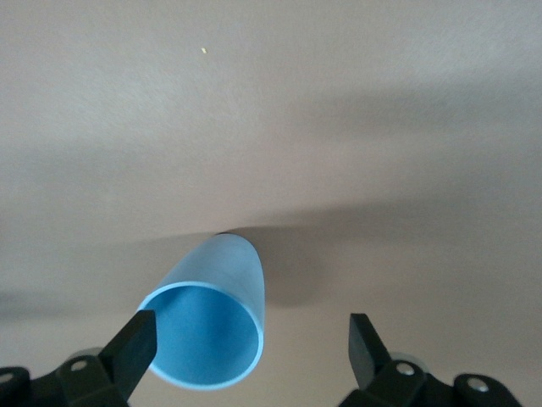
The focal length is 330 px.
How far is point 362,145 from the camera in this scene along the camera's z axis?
25.8 centimetres

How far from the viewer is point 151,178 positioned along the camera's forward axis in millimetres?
275

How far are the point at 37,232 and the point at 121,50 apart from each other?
18.0 cm

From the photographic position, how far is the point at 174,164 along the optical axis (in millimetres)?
271

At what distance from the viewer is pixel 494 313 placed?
0.30 metres

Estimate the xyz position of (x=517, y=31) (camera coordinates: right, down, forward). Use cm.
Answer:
(17.1, -12.3, 23.0)

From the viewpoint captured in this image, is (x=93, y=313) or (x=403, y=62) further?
(x=93, y=313)

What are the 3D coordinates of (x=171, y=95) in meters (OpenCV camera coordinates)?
(-0.080, -0.087, 0.254)

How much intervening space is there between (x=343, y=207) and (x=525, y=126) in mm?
149

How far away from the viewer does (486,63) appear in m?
0.24

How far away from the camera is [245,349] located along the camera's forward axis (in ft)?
0.73

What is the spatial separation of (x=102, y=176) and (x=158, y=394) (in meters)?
0.24

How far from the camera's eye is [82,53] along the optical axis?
24.8cm

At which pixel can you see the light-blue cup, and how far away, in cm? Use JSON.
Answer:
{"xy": [212, 315], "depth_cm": 26.5}

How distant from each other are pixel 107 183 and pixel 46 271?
0.11m

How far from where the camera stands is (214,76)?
0.25 m

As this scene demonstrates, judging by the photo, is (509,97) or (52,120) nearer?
(509,97)
